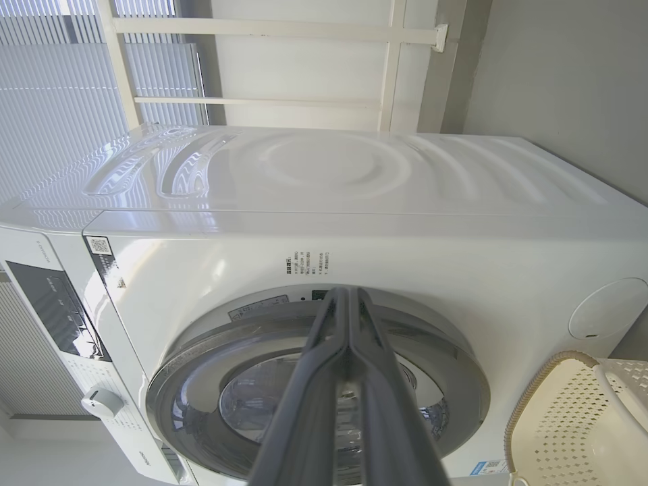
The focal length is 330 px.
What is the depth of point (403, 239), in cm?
33.4
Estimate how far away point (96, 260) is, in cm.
33.8
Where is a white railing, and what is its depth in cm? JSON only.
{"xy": [117, 25], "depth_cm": 81.3}
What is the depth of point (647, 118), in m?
0.423
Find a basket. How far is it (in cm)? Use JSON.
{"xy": [636, 400], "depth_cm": 32.0}
